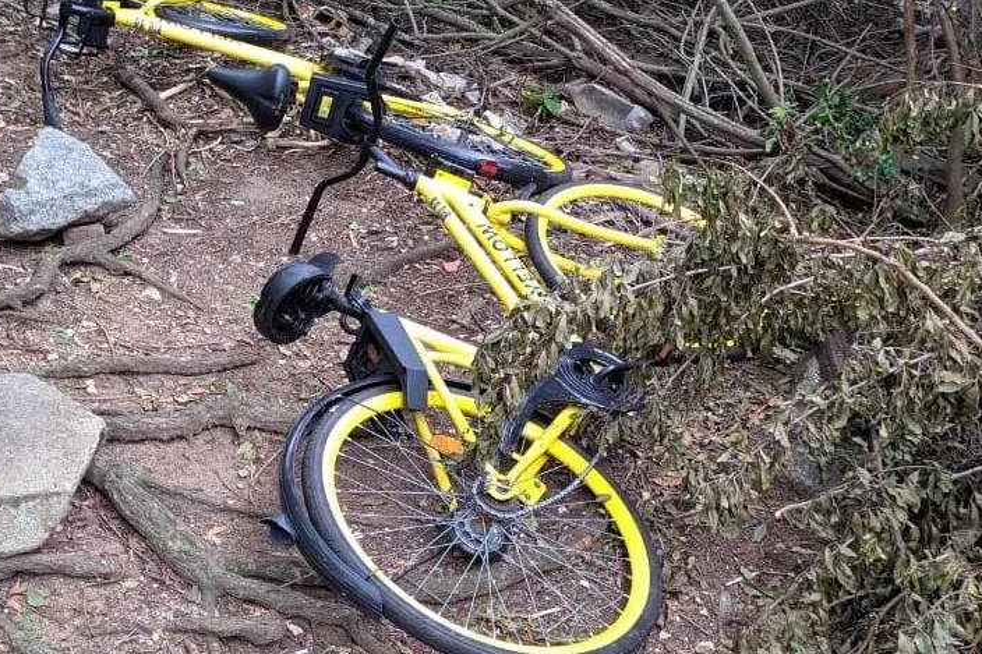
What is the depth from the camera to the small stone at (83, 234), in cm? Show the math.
Edge pixels: (61, 239), (105, 228)
True size parallel to the image plane ≈ 17.8 cm
Size in the image = √((105 - 61)² + (239 - 228)²) = 45 px
Focal length ≈ 1130 px
Distance from the camera = focal length × true size / size in the image = 1130 × 17.8 / 45 = 447.0 cm
